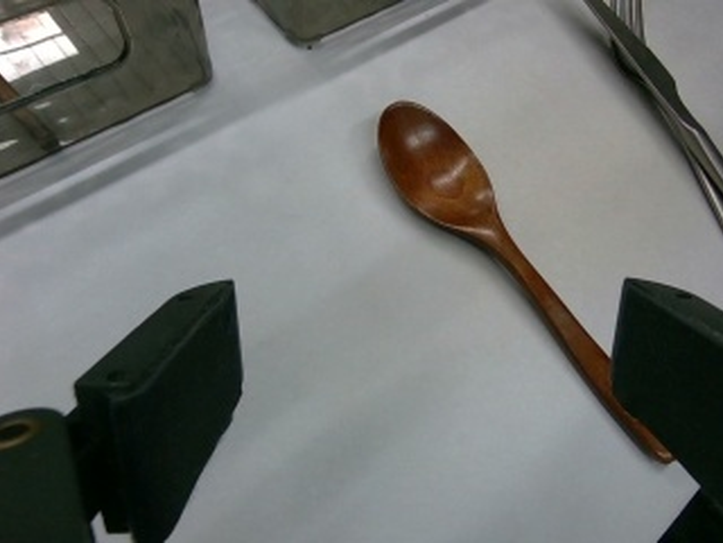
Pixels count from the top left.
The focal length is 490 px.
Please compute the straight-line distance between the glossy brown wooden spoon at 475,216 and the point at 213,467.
roughly 5.5 inches
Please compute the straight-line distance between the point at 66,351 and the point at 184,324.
roughly 4.9 inches
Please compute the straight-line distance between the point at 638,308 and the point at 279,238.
roughly 5.8 inches
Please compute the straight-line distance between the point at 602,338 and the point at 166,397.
roughly 7.4 inches
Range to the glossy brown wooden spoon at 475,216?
The camera is 8.1 inches from the glossy brown wooden spoon at 475,216.
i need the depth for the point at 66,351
The point at 66,351 sits about 7.0 inches away.
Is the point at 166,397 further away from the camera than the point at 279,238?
nope
